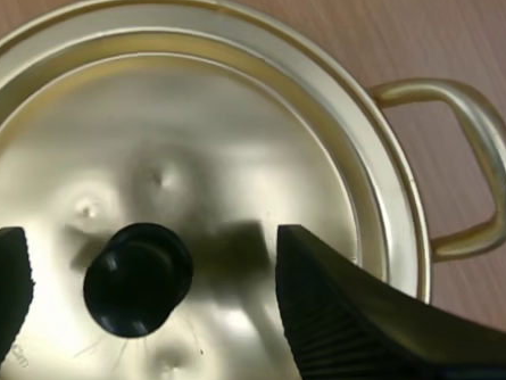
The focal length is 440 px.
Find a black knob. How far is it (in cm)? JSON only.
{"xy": [138, 279], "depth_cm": 11.4}
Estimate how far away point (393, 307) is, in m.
0.07
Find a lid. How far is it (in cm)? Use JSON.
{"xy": [181, 113], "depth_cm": 15.2}
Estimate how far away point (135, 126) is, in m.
0.15
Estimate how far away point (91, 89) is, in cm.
15.6
